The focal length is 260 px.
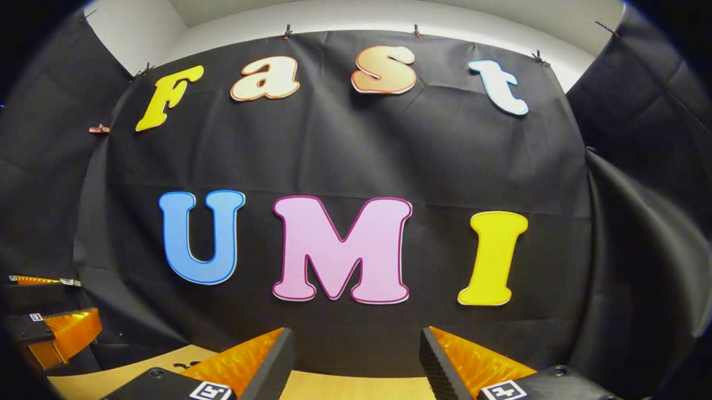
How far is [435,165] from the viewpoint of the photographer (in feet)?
2.10

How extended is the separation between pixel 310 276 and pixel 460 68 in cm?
87.7

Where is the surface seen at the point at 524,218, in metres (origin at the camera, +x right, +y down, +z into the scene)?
(0.468, 0.052, 0.601)

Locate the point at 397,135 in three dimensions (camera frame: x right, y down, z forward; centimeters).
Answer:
(11.1, -20.0, 66.5)

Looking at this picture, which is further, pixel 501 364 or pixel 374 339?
pixel 374 339

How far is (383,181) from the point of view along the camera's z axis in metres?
0.65

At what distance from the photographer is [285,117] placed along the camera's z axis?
0.69 m

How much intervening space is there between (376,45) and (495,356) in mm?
972

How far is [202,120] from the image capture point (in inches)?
26.95

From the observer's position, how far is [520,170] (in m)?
0.62

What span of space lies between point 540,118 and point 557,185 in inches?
10.42

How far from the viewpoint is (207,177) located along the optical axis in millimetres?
649

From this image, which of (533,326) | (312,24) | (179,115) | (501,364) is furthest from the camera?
(312,24)

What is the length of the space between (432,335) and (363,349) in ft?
2.06

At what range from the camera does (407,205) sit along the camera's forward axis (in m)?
0.64

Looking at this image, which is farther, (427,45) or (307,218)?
(427,45)

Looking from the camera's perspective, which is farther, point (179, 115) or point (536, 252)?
point (179, 115)

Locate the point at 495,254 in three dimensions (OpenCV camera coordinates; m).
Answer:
(0.375, 0.161, 0.600)

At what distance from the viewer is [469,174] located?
63.0 centimetres

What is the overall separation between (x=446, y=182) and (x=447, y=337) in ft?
1.86

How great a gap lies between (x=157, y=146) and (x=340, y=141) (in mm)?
627

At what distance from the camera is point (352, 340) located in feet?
2.00

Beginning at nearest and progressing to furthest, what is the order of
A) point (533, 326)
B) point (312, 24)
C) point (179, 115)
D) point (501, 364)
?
point (501, 364) → point (533, 326) → point (179, 115) → point (312, 24)
